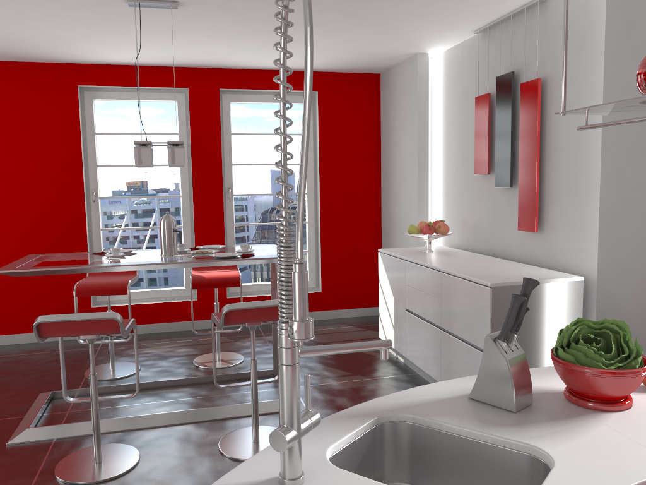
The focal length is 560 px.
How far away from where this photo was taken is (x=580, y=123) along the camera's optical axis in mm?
3340

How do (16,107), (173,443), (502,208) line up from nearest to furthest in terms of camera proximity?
1. (173,443)
2. (502,208)
3. (16,107)

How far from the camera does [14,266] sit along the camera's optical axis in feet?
10.7

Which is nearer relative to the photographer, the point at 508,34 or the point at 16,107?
the point at 508,34

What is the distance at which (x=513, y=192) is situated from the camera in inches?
159

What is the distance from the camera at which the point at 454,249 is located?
473 cm

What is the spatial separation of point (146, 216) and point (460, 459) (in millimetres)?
4833

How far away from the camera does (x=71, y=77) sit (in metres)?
5.19

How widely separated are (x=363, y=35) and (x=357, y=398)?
108 inches

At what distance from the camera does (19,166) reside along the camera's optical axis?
16.9ft

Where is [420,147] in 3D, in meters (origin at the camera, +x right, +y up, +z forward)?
(0.89, 0.87, 5.11)

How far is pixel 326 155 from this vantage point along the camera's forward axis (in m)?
5.86

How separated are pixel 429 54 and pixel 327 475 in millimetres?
4649

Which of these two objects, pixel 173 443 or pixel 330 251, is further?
pixel 330 251

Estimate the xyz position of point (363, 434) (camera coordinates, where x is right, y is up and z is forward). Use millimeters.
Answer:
(95, -450, 1312)

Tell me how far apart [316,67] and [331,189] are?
1.23 meters

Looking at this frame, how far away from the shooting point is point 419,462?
4.46 ft

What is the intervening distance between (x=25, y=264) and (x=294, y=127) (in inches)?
128

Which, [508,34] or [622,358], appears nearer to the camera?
[622,358]

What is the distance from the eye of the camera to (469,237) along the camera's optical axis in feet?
15.4

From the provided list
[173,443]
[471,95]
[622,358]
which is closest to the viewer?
[622,358]

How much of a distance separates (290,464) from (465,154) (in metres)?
4.01

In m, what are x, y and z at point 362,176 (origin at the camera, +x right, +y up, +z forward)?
(0.42, 0.71, 5.98)
